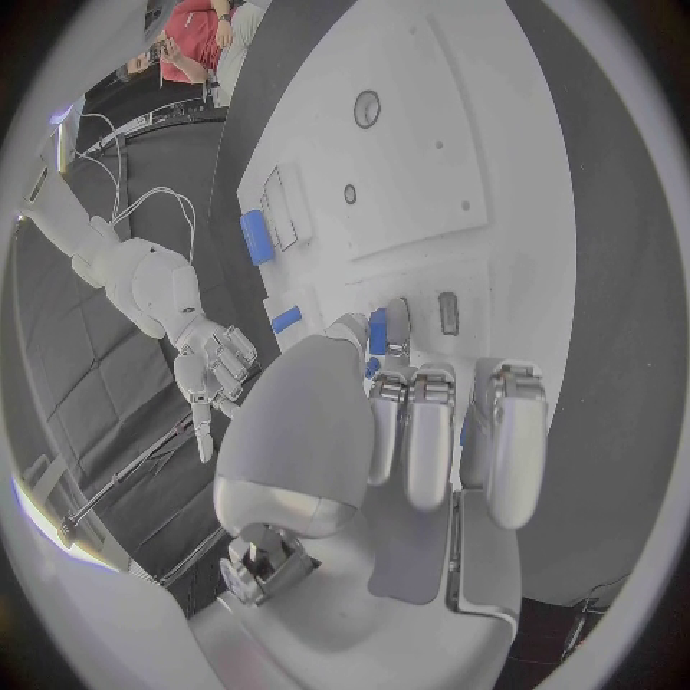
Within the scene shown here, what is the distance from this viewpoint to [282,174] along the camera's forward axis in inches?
6.18

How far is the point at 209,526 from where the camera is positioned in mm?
780

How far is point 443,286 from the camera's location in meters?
0.11

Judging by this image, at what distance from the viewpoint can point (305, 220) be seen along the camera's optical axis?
17.8 centimetres

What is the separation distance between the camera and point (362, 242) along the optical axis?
0.14 meters

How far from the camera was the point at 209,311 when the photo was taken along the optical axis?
2.891ft

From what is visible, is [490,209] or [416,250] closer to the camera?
[490,209]

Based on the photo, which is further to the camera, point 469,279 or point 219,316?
point 219,316

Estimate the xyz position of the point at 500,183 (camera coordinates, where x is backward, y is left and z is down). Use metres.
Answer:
(-0.069, -0.078, -0.067)

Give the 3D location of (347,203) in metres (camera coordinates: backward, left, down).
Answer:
(-0.135, 0.000, -0.087)

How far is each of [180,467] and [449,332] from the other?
49.03 inches

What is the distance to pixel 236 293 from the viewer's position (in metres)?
0.53

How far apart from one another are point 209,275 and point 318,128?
1.04 m

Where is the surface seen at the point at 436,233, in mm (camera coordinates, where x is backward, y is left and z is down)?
(-100, -52, -52)

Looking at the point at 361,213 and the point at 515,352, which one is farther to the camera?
the point at 361,213

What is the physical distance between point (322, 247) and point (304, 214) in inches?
1.31

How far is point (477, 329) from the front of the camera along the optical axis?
0.341ft

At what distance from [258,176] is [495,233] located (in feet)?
0.92

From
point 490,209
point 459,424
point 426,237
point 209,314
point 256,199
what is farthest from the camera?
point 209,314

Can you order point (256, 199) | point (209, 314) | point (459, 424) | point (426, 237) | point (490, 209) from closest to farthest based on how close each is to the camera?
1. point (490, 209)
2. point (426, 237)
3. point (459, 424)
4. point (256, 199)
5. point (209, 314)

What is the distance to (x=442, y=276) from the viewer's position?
0.11m

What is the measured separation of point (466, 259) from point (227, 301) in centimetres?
112.8

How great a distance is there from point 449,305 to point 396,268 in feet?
0.15
